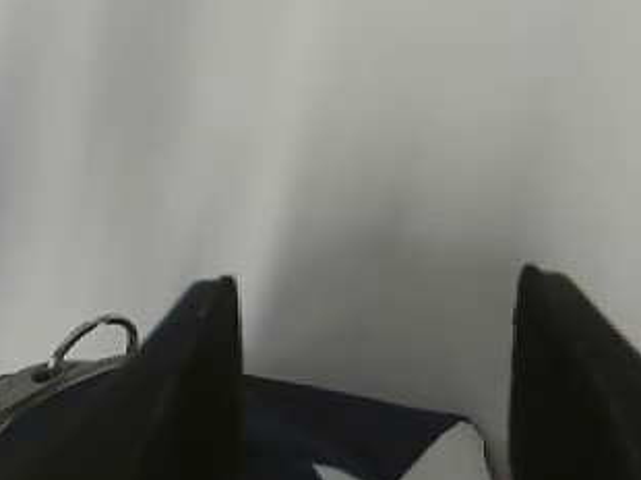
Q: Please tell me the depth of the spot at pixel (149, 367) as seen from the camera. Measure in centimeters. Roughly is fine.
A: Approx. 10 cm
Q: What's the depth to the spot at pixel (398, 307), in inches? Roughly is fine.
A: Approx. 16 in
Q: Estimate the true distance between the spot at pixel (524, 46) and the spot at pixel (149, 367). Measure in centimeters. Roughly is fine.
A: Approx. 31 cm
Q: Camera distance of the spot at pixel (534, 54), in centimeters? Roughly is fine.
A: Approx. 38 cm
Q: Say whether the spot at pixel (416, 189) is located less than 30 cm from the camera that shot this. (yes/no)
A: No
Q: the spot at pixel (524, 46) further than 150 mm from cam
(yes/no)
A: Yes
